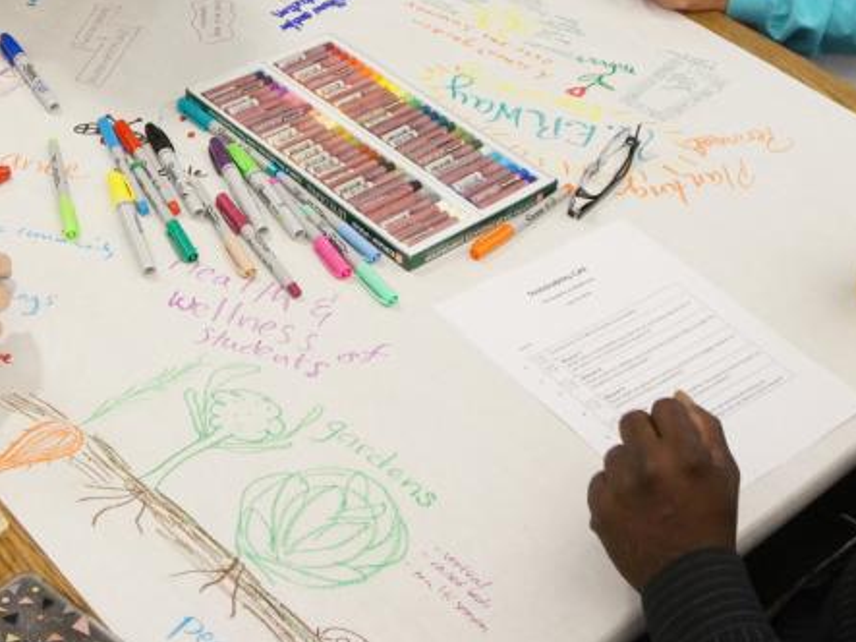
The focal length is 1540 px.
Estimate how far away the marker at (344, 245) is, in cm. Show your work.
Opposite edges: (293, 183), (398, 305)
Physical span parallel to the image plane ≈ 13.7 cm
Span in pixels = √((398 - 293)² + (305 - 183)²) = 161 px
Distance from the camera = focal length × physical span / span in pixels = 1540 × 13.7 / 161 = 131.0 cm
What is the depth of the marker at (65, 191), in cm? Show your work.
Opposite edges: (52, 138), (73, 242)
Physical span parallel to the image plane ≈ 9.6 cm
Span in pixels = √((73 - 52)² + (242 - 138)²) = 106 px
Distance from the camera = focal length × physical span / span in pixels = 1540 × 9.6 / 106 = 139.5 cm
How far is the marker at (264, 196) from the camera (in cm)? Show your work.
Opposite edges: (233, 142), (303, 239)
Physical span parallel to the image plane ≈ 10.8 cm
Span in pixels = √((303 - 233)² + (239 - 142)²) = 120 px
Distance from the camera = focal length × physical span / span in pixels = 1540 × 10.8 / 120 = 138.6 cm
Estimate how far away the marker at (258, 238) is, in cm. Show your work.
Opposite edges: (217, 193), (302, 296)
Physical span parallel to the image plane ≈ 11.6 cm
Span in pixels = √((302 - 217)² + (296 - 193)²) = 134 px
Distance from the camera = focal length × physical span / span in pixels = 1540 × 11.6 / 134 = 133.3 cm
